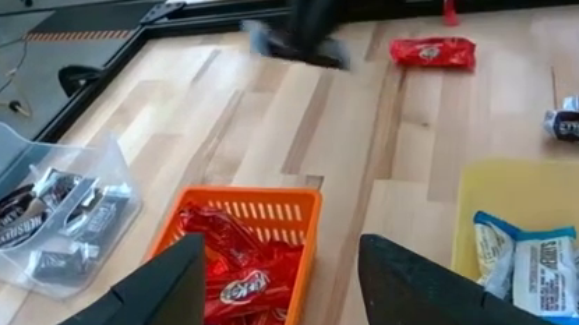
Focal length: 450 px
Question: From where this photo was taken, how far away is the surface at column 169, row 95 in centimeters?
Answer: 57.7 cm

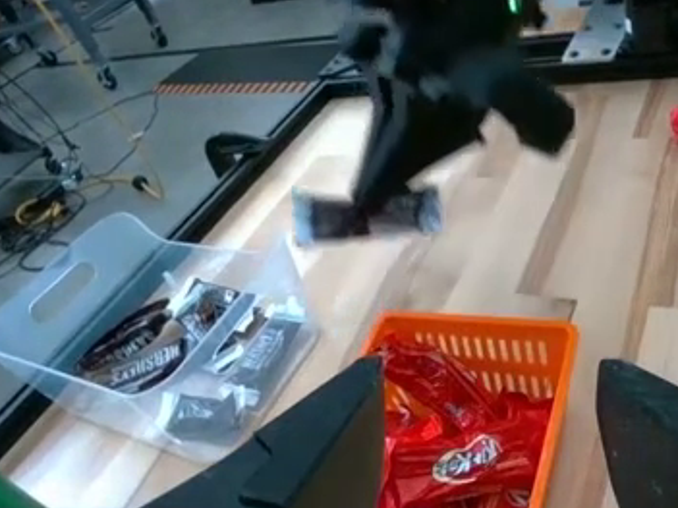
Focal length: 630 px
Question: From where this photo was taken, how far away is the surface at column 53, row 85 in centimeters?
Answer: 471.2 cm

